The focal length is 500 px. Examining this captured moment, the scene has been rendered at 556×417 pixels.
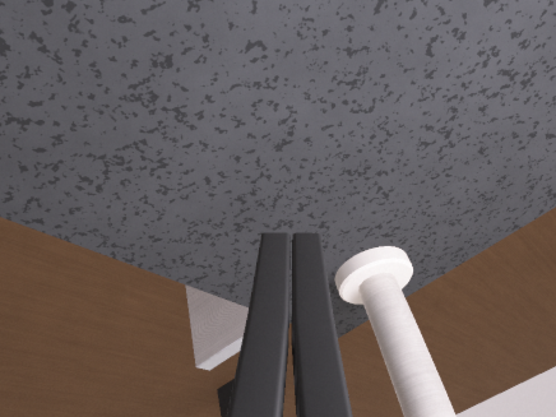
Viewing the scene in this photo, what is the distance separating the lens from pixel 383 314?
1.759 feet

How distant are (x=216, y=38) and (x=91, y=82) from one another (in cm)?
8.7

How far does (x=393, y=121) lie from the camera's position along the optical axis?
0.422 m

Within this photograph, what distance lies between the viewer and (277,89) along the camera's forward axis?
37.0cm

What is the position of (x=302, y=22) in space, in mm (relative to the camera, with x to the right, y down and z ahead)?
(17, -125, 334)

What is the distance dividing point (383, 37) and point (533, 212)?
34.4cm

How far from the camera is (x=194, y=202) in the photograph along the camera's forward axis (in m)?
0.440

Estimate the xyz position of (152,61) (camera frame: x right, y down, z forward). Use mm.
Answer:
(-83, -97, 331)

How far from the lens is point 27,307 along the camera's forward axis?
1870 millimetres

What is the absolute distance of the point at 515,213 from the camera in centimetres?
57.7

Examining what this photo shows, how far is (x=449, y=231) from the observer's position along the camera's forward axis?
57.3 centimetres

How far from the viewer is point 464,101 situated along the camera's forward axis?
423 millimetres

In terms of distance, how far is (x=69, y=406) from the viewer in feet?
8.321

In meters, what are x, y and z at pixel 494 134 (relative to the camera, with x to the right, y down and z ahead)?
(0.202, -0.069, 0.464)
